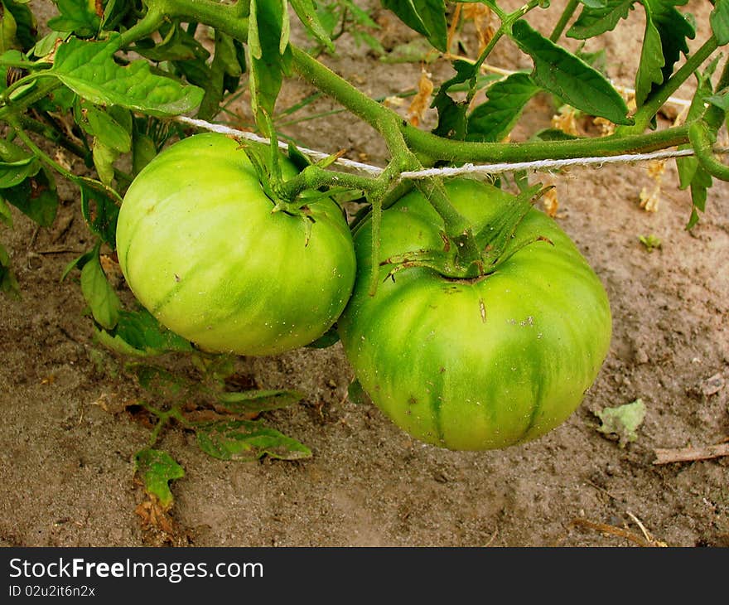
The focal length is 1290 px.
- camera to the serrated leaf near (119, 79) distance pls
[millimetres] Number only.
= 445
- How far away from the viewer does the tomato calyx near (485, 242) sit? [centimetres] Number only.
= 45.8
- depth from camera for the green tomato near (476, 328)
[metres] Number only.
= 0.438
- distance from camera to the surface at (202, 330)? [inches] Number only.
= 17.3
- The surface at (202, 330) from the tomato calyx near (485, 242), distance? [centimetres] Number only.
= 10.5
